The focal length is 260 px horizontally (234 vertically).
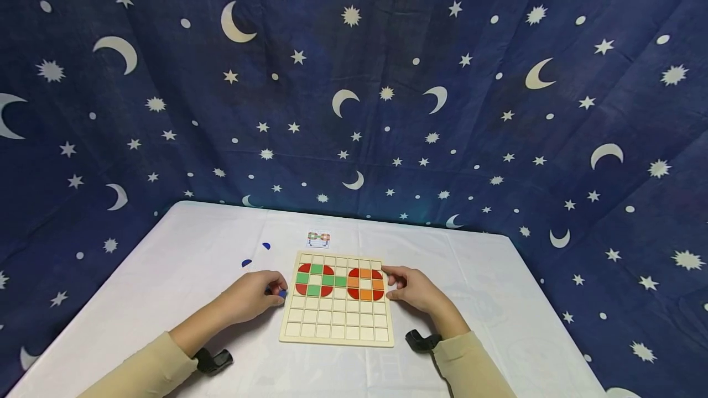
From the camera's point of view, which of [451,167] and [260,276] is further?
[451,167]

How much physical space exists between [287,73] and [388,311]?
597 millimetres

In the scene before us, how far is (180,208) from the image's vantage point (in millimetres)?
715

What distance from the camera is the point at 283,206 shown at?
76.5 centimetres

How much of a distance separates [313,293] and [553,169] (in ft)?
2.21

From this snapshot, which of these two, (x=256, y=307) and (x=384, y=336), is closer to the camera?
(x=256, y=307)

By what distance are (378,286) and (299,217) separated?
0.30 meters

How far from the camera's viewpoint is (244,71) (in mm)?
524

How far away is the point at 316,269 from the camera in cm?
61.0

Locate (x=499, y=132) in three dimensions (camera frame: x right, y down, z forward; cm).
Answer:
(36.8, -18.6, 64.3)

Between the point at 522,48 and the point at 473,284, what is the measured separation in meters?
0.60

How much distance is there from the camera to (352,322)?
0.53 metres

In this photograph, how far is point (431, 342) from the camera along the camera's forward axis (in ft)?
1.60

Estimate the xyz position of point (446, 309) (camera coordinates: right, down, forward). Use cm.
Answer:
(17.9, 23.2, 48.9)

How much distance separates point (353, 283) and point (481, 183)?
1.562 feet

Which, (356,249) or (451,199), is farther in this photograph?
(451,199)

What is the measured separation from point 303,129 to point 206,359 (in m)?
0.53

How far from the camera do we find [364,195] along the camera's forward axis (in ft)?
2.49

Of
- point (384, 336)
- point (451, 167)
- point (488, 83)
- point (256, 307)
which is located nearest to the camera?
point (256, 307)

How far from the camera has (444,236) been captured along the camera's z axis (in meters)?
0.78

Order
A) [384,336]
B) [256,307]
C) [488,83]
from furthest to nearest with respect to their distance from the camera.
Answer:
[488,83] → [384,336] → [256,307]

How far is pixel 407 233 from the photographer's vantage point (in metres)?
0.77

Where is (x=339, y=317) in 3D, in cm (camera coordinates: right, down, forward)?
(-2.6, 27.2, 53.5)
